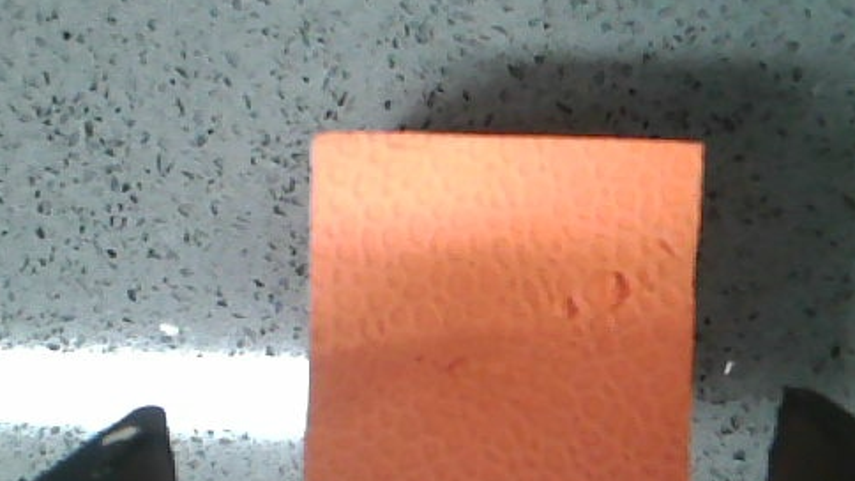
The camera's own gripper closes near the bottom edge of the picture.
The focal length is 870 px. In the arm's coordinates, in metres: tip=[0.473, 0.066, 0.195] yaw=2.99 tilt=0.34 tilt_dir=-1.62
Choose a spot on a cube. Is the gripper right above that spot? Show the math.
Cube: at (506, 328)
Going straight down, the gripper lands at: (496, 432)
Error right in the image ≈ 0.002 m
Error up in the image ≈ 0.016 m
Image right, in the arm's axes = (cos(yaw), sin(yaw)) = (cos(2.99), sin(2.99)) = (-0.989, 0.151)
Image up, in the arm's axes = (-sin(yaw), cos(yaw)) = (-0.151, -0.989)
Move = error right * image right + error up * image up = 0.002 * (-0.989, 0.151) + 0.016 * (-0.151, -0.989) = (-0.004, -0.016) m
Goal = tip + move = (0.473, 0.066) + (-0.004, -0.016) = (0.469, 0.050) m
Length of the move = sqrt((-0.004)^2 + (-0.016)^2) = 0.016 m
Lined up (within 0.02 m)? 0.016 < 0.02, so yes
